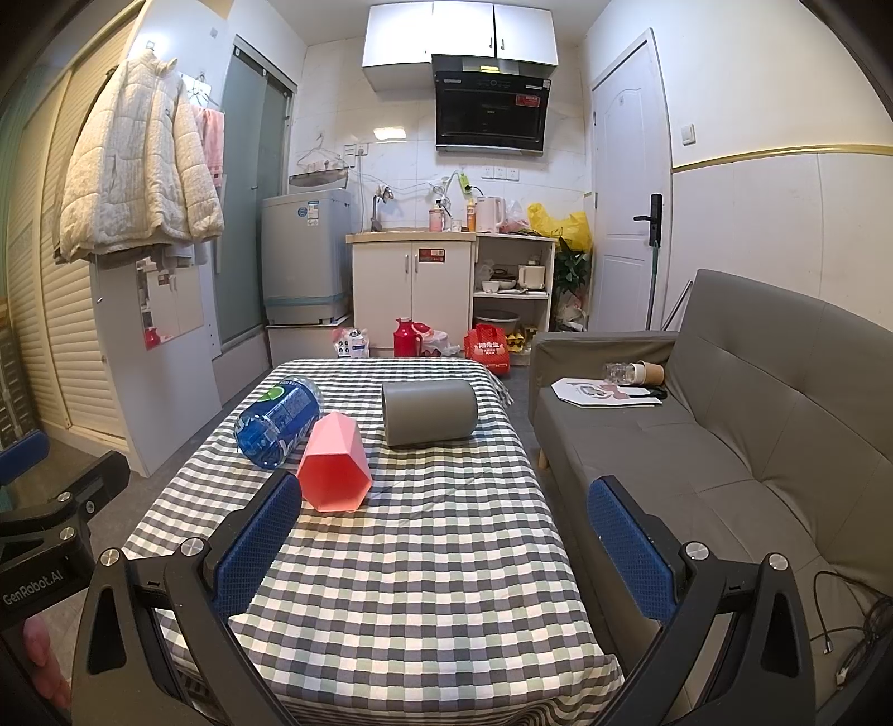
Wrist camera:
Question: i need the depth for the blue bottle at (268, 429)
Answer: Approximately 306 mm.

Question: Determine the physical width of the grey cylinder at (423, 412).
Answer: Approximately 65 mm.

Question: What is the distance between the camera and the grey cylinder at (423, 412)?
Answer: Approximately 358 mm.

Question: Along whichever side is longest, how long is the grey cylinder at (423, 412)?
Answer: Approximately 100 mm.

